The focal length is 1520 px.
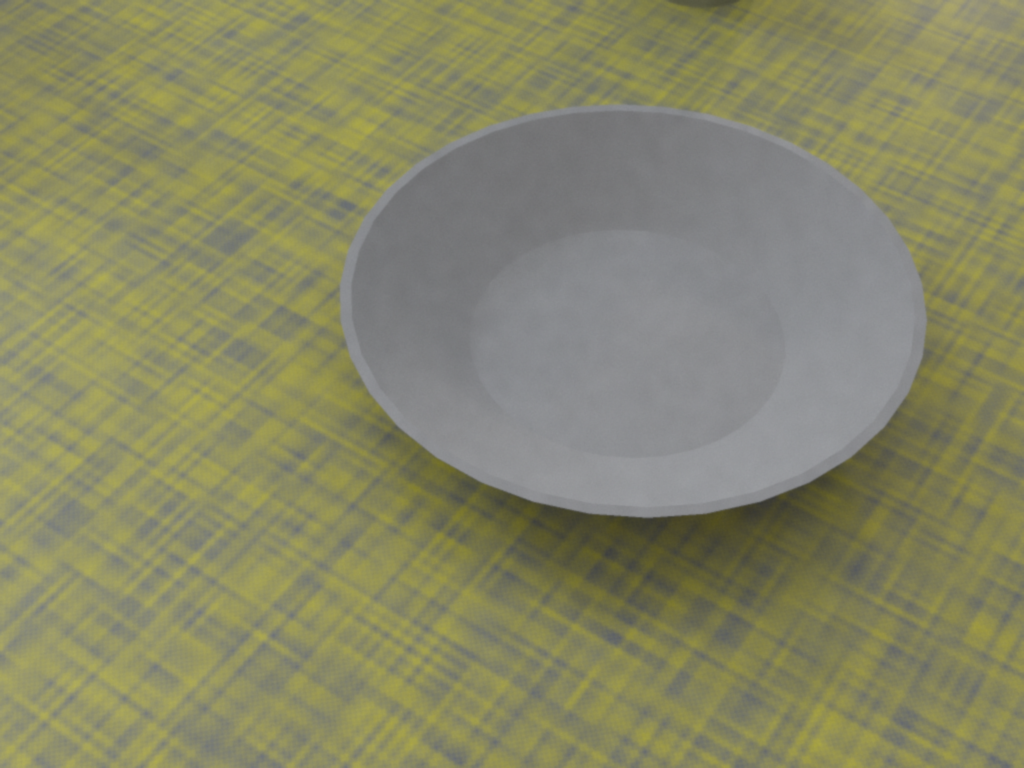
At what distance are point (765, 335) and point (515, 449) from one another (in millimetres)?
83

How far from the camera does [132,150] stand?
477mm

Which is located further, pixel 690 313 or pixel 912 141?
pixel 912 141

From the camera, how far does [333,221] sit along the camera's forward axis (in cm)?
45.5

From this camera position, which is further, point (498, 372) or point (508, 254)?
point (508, 254)

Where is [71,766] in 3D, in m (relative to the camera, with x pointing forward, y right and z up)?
(0.335, -0.097, -0.084)

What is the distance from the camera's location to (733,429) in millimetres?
394

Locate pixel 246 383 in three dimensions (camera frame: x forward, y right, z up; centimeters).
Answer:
(41.1, -7.2, 0.0)

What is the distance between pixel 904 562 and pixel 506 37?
23.9 centimetres

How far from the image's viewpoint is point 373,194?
0.463 m

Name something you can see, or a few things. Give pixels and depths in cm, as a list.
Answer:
- plate (633,310): 42.4 cm

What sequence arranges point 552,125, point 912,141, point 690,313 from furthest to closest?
1. point 912,141
2. point 552,125
3. point 690,313

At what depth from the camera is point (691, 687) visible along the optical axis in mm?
348

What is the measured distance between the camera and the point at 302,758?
33.6 cm

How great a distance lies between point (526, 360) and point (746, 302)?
66 millimetres

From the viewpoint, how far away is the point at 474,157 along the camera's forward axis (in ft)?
1.450

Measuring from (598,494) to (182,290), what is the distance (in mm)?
147

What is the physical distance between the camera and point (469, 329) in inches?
16.49
